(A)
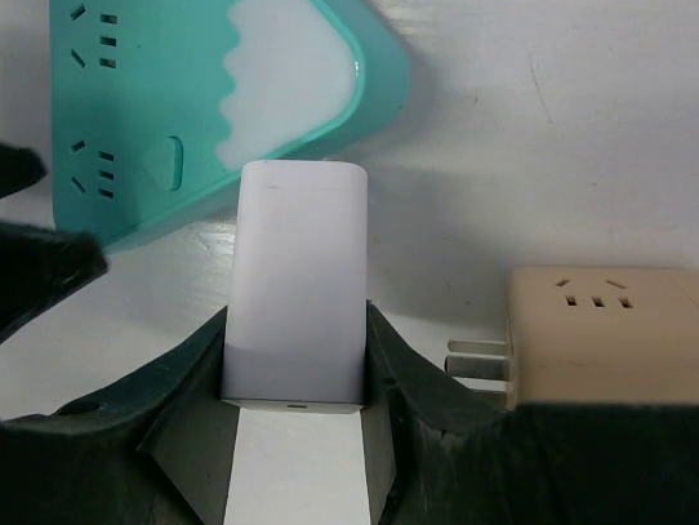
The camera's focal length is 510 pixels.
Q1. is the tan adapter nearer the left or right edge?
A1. right

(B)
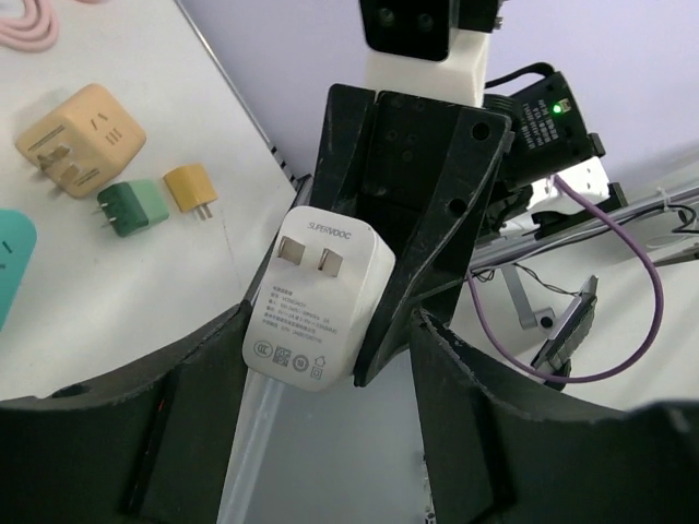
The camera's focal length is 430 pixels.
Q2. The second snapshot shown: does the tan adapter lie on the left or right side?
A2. left

